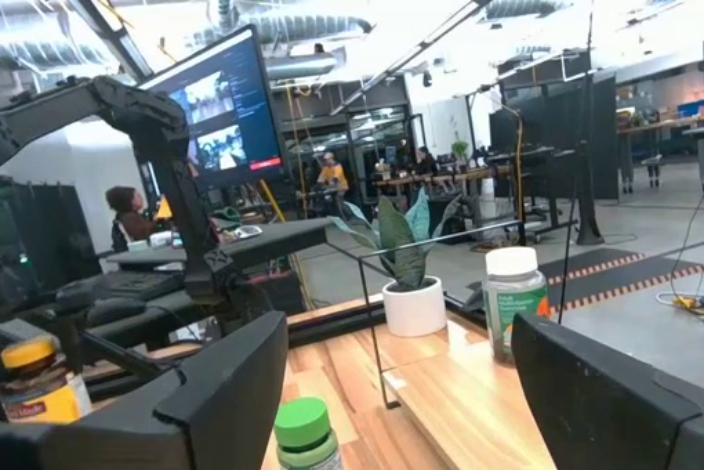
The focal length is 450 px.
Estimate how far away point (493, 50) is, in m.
4.919
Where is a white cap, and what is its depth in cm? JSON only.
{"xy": [511, 261], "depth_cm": 44.6}
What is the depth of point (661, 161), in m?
4.681
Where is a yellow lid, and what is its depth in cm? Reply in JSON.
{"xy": [29, 351], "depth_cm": 45.1}
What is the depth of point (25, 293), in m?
0.460
